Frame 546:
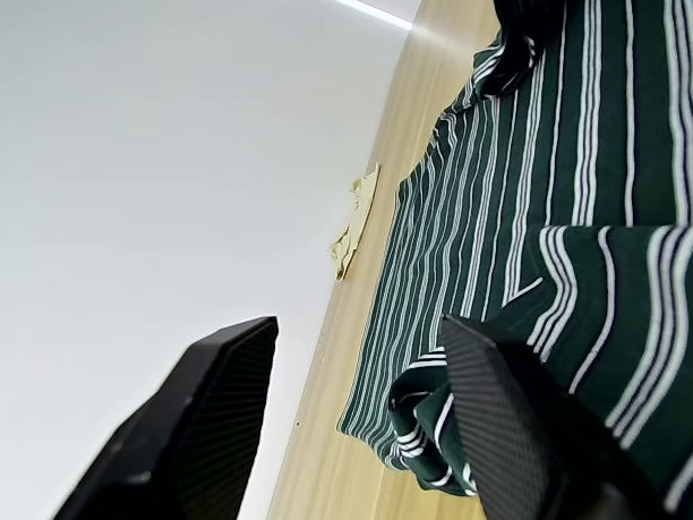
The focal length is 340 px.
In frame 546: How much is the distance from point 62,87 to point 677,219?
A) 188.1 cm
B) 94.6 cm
B)
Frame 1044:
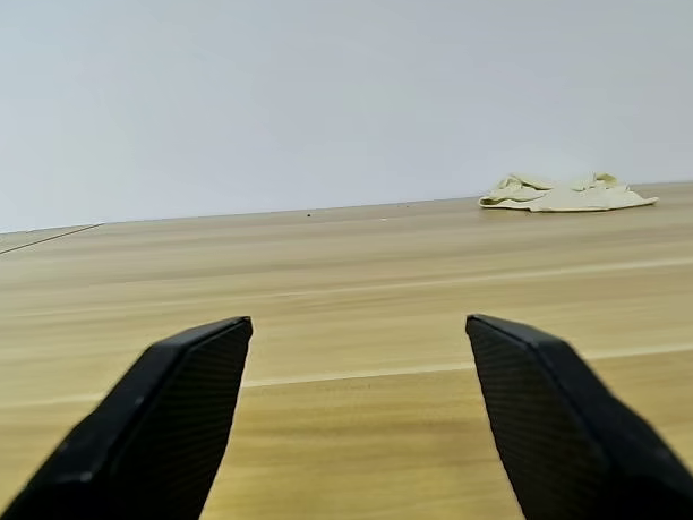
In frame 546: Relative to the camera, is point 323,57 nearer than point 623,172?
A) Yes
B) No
B)
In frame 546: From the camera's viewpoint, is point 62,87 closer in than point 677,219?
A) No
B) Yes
A)
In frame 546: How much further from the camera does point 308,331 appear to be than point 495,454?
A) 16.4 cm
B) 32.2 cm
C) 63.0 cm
C)
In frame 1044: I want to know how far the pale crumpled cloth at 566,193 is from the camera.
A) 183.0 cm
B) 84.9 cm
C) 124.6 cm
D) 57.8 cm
D)
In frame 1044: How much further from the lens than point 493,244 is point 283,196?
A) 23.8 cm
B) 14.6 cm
A)
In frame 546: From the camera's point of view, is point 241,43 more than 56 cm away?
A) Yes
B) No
A)
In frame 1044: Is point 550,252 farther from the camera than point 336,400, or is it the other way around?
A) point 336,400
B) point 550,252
B)
